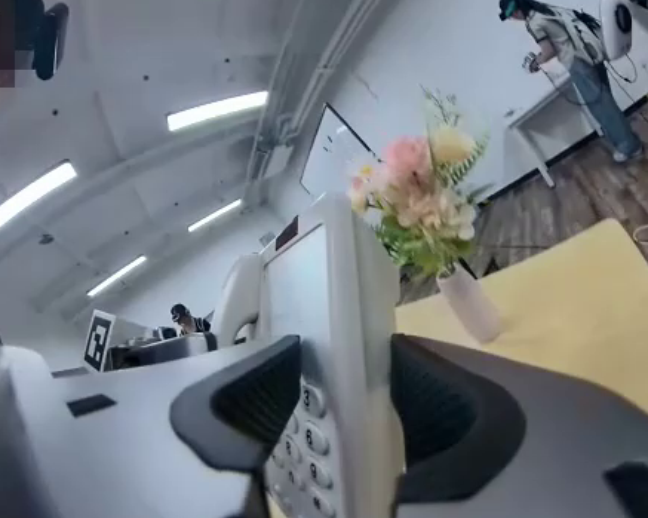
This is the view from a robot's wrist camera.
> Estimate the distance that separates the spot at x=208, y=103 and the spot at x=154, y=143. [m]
Approximately 1.55 m.
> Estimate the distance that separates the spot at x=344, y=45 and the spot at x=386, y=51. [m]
Approximately 0.57 m.
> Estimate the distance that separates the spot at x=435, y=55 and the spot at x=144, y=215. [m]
Approximately 5.58 m.
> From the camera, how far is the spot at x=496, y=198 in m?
Approximately 2.43 m.
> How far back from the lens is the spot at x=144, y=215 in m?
Approximately 3.86 m.
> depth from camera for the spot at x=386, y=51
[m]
Approximately 2.14 m.
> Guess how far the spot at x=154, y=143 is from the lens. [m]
Approximately 2.70 m.
